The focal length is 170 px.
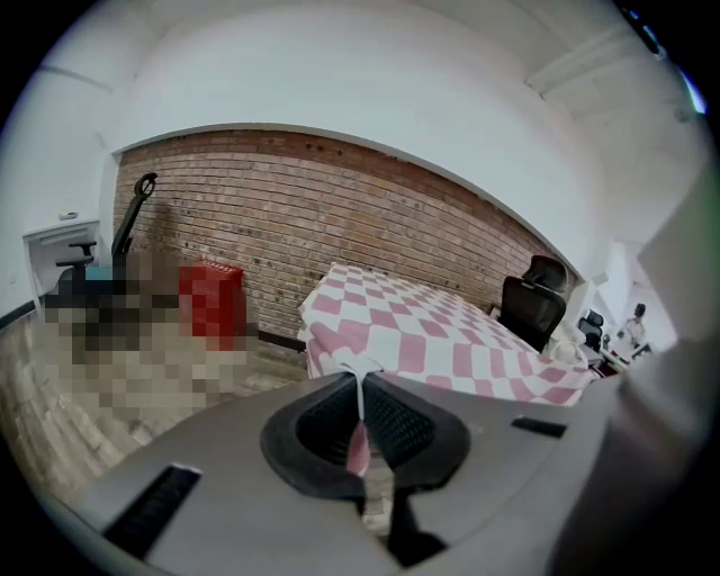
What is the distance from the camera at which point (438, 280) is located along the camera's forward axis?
1159 millimetres

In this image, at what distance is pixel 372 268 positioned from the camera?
1.104 metres

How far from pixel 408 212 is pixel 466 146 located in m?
0.559

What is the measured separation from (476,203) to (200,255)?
2.055 metres

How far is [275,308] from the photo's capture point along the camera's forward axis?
45.78 inches

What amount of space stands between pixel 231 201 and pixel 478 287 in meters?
1.923

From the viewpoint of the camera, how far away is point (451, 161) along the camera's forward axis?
2.564 feet

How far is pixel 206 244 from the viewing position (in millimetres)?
979

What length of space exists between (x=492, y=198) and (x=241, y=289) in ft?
6.075

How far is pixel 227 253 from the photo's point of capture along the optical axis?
3.324 ft

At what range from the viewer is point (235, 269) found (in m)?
1.014

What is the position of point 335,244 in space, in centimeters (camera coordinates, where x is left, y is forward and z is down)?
(14.4, 104.4, -27.7)

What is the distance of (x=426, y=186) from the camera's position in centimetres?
95.1

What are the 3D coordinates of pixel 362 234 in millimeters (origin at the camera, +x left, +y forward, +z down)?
(-26, 1034, -339)

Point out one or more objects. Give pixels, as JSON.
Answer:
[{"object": "cloth", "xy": [440, 332]}]

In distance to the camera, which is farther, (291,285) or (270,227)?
(291,285)
